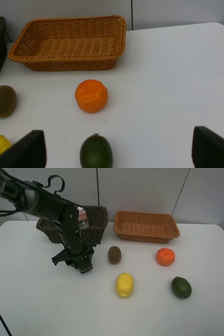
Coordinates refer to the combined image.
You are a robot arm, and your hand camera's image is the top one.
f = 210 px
Horizontally, the kiwi at (6, 100) is offset from the gripper to the left.
The approach-axis offset between the TCP and the kiwi at (6, 100) is 12.5 inches.
